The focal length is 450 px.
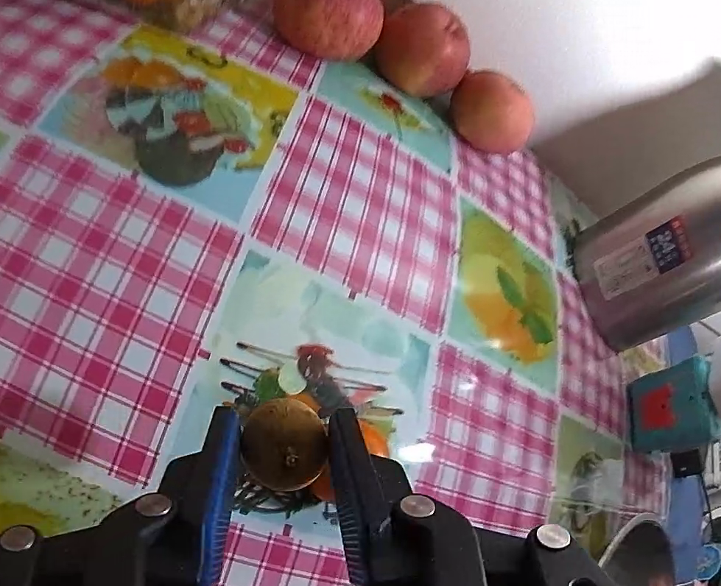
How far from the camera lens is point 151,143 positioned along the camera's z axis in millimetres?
197

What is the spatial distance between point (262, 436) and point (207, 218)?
12.3 cm

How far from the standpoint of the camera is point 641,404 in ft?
1.196

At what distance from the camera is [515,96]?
32.6 cm

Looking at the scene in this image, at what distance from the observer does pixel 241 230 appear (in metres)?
0.209

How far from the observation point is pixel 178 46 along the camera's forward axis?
232 millimetres

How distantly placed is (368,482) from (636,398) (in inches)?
15.74

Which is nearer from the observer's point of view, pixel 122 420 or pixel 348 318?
pixel 122 420

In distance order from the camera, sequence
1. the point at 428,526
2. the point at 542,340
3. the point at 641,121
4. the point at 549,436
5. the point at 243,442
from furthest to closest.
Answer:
the point at 641,121 > the point at 542,340 > the point at 549,436 > the point at 243,442 > the point at 428,526

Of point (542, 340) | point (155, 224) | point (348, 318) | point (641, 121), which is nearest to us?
point (155, 224)

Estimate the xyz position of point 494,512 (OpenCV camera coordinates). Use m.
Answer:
(0.084, 0.126, 0.237)

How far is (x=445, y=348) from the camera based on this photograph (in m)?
0.256

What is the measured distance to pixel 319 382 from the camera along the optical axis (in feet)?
0.672

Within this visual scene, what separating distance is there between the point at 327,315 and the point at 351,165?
0.099 m

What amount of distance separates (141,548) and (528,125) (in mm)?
374

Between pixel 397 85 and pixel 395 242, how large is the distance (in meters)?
0.148

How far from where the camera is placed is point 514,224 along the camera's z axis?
0.348m

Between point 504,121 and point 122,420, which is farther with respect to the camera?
point 504,121

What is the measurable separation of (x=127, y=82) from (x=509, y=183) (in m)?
0.306

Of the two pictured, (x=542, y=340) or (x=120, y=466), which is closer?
(x=120, y=466)

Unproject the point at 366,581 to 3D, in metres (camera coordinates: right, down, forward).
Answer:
(0.003, 0.046, 0.062)

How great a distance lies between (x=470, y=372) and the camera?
0.856 ft

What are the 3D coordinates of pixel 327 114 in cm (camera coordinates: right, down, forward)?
(-1.8, -11.4, 27.3)
